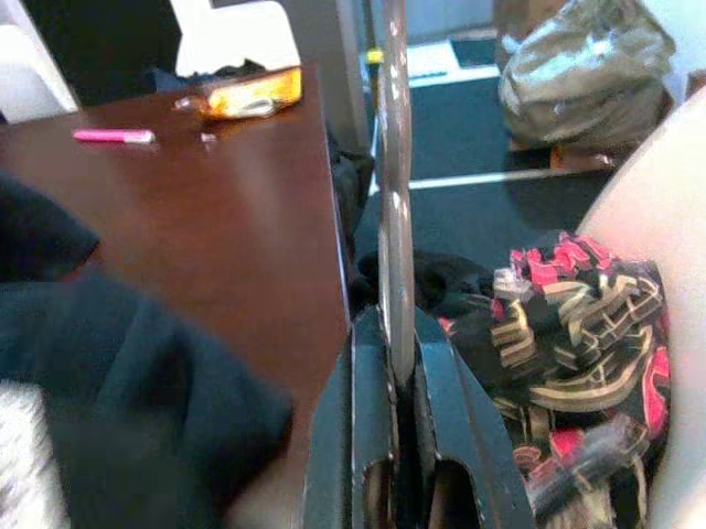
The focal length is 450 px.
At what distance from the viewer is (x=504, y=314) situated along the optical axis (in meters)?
0.350

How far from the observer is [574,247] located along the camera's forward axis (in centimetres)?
39.1

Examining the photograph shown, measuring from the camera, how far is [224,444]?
0.155m

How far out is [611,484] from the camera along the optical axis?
29.9 centimetres

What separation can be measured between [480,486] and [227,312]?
210 mm

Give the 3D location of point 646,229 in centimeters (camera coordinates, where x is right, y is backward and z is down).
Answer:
(24.3, -36.8, -2.4)

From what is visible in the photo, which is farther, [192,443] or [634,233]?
[634,233]

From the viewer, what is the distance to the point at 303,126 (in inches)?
18.69

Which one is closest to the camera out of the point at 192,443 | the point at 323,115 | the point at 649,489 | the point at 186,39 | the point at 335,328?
the point at 192,443

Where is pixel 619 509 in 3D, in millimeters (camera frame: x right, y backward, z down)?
(175, -293, 164)

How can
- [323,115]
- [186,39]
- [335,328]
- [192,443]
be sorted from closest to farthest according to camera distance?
[192,443], [335,328], [323,115], [186,39]

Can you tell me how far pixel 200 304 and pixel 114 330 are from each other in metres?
0.110

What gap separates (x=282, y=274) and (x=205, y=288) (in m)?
0.048

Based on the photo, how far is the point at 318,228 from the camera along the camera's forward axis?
0.309 metres

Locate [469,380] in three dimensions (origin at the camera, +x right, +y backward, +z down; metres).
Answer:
(0.021, -0.079, 0.021)

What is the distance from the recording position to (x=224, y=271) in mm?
286

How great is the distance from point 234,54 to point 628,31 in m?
1.268

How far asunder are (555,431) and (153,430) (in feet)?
0.958

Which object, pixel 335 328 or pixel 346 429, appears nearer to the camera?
pixel 346 429

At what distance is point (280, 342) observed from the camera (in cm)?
22.6

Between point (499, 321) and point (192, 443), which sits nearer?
point (192, 443)

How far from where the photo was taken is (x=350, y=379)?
0.080 m

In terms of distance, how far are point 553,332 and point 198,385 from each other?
0.272m
